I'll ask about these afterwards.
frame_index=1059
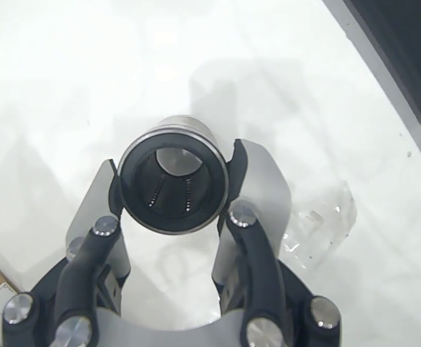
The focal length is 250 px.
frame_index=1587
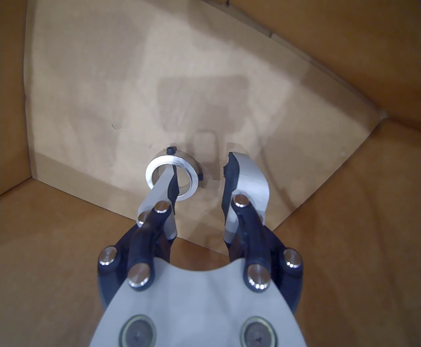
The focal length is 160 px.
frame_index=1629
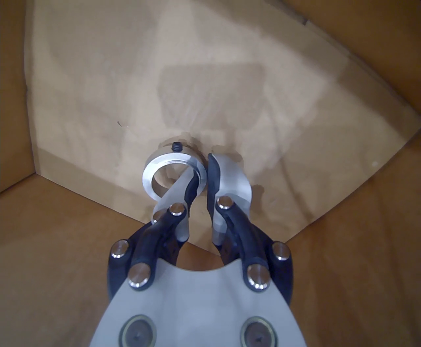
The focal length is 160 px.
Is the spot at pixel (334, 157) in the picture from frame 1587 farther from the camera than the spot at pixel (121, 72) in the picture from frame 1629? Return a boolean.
true
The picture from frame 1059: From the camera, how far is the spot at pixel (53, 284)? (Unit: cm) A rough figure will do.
7 centimeters
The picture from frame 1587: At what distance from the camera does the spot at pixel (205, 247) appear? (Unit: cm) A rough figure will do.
20 centimeters
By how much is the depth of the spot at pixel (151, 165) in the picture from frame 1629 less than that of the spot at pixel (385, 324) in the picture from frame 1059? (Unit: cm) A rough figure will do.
11 centimeters
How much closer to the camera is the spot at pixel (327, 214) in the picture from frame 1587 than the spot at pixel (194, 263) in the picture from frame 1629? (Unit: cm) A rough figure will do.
5 centimeters
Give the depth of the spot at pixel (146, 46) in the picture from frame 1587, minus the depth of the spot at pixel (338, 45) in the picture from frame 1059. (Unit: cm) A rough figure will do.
-5 centimeters
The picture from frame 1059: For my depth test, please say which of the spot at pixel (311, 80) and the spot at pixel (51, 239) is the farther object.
the spot at pixel (51, 239)
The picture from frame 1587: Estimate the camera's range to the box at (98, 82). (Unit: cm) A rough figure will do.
12 centimeters
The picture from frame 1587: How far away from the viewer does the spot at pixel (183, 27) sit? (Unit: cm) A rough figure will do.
10 centimeters
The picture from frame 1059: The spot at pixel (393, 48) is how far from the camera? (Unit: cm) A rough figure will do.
65 centimeters
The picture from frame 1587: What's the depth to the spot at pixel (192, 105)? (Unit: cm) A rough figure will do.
12 centimeters
